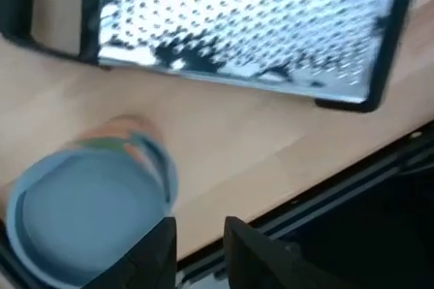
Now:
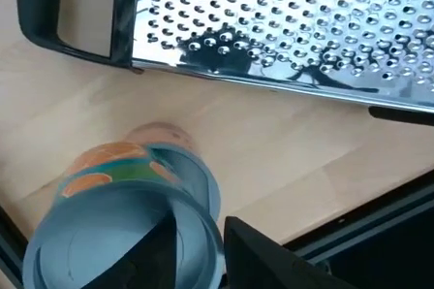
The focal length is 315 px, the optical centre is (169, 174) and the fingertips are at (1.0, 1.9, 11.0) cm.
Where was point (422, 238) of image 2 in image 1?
[365, 214]
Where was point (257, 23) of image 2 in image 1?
[206, 26]
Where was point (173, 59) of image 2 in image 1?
[137, 58]
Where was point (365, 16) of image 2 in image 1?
[294, 21]
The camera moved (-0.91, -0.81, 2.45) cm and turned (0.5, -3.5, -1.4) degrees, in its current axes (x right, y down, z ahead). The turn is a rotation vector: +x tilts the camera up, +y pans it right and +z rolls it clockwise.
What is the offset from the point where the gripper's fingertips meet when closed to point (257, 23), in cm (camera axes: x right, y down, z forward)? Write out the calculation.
In image 1: (206, 26)
Lens distortion: small
With the camera's turn undone = (206, 26) rotated by (-0.5, 3.5, 1.4) degrees = (229, 29)
Shift in x = 229 − 257 = -28 px
Pixels from centre = 229 − 169 = 60 px
Depth = (focal length × move right − pixels from centre × move ahead) ÷ shift = (315 × (-0.91) − 60 × 2.45) ÷ (-28) = (-286.65 − 147) ÷ (-28) = -433.65 ÷ (-28) = 15.5 cm
Right of the camera = (x − centre x) × depth ÷ focal length = (257 − 169) × 15.5 ÷ 315 = 4.3 cm
Down from the camera = (y − centre y) × depth ÷ focal length = (23 − 174) × 15.5 ÷ 315 = -7.4 cm
From the fingertips = (right, down, depth) − fingertips = (4.3, -7.4, 15.5) − (1.0, 1.9, 11.0) = (3.3, -9.3, 4.5) cm
If I closed now, would that point be between the fingertips? no
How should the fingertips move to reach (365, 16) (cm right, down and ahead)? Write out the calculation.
In image 1: (294, 21)
Lens distortion: small
With the camera's turn undone = (294, 21) rotated by (-0.5, 3.5, 1.4) degrees = (320, 24)
Shift in x = 320 − 365 = -45 px
Pixels from centre = 320 − 169 = 151 px
Depth = (focal length × move right − pixels from centre × move ahead) ÷ shift = (315 × (-0.91) − 151 × 2.45) ÷ (-45) = (-286.65 − 369.95) ÷ (-45) = -656.6 ÷ (-45) = 14.6 cm
Right of the camera = (x − centre x) × depth ÷ focal length = (365 − 169) × 14.6 ÷ 315 = 9.1 cm
Down from the camera = (y − centre y) × depth ÷ focal length = (16 − 174) × 14.6 ÷ 315 = -7.3 cm
From the fingertips = (right, down, depth) − fingertips = (9.1, -7.3, 14.6) − (1.0, 1.9, 11.0) = (8.1, -9.2, 3.6) cm
If I closed now, would that point be between the fingertips? no
